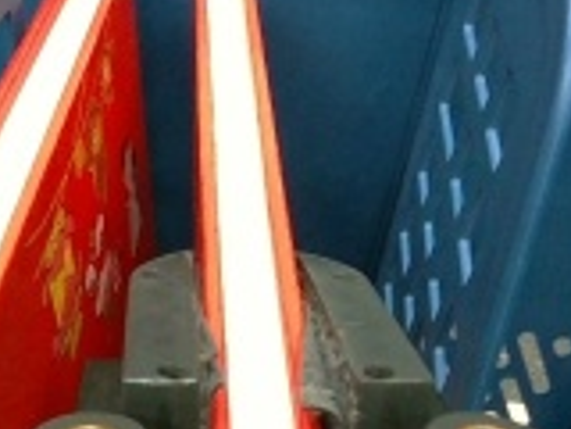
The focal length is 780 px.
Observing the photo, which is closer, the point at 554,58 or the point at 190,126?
the point at 554,58

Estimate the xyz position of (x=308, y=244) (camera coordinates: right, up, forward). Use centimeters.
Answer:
(0.6, -0.9, 22.8)

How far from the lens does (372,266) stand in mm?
230

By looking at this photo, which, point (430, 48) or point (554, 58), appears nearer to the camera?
point (554, 58)

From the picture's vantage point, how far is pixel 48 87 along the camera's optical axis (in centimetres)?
10.6

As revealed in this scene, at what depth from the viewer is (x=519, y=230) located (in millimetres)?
109

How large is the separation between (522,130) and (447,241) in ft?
0.126

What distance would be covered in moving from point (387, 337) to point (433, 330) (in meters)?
0.069

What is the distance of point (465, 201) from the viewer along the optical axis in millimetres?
140

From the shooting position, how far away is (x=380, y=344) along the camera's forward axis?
0.262 ft

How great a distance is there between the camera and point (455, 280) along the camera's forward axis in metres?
0.139

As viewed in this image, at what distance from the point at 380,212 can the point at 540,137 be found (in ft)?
0.371

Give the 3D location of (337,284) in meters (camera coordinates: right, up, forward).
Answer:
(0.006, -0.008, 0.093)

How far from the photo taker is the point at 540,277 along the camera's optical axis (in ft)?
0.763

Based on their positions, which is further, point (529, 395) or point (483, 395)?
point (529, 395)

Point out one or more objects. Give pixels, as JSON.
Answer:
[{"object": "red book", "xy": [237, 109]}]

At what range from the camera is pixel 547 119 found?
10.5cm

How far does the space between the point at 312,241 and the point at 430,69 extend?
6.1 cm
